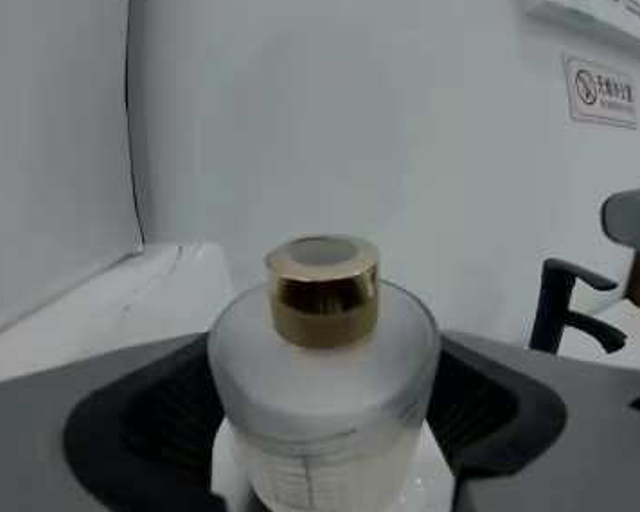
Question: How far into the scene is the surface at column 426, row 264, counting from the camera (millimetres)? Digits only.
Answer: 348

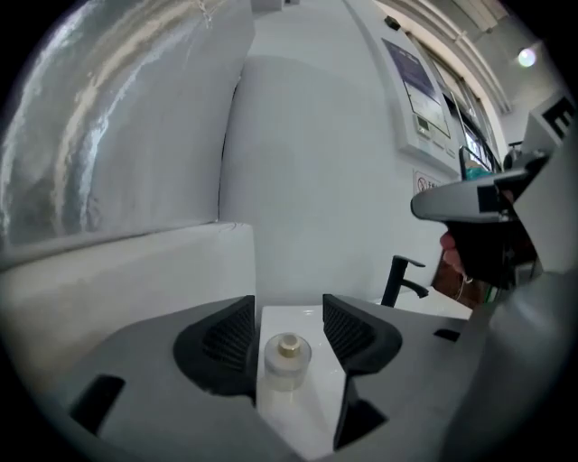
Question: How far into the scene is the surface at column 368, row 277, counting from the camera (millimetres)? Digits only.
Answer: 394

